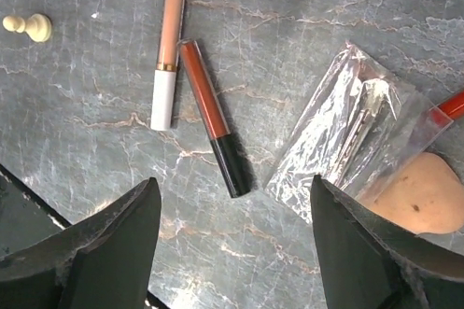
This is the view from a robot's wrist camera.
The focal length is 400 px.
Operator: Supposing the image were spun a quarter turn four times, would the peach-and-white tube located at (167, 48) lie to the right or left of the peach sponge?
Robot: Left.
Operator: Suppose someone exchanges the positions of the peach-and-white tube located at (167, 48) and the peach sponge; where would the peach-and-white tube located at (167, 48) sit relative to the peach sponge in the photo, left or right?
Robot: Right.
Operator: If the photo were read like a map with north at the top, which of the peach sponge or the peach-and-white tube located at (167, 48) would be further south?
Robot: The peach sponge.
